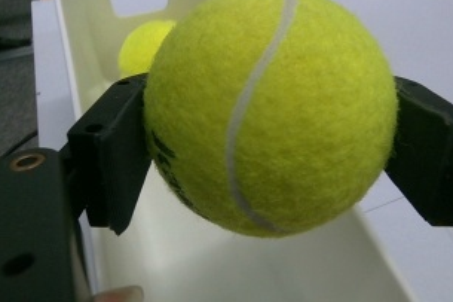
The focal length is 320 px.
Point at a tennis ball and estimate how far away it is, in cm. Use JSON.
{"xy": [271, 98], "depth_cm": 5.6}
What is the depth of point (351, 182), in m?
0.063
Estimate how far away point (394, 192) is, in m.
0.229
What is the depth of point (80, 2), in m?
0.217
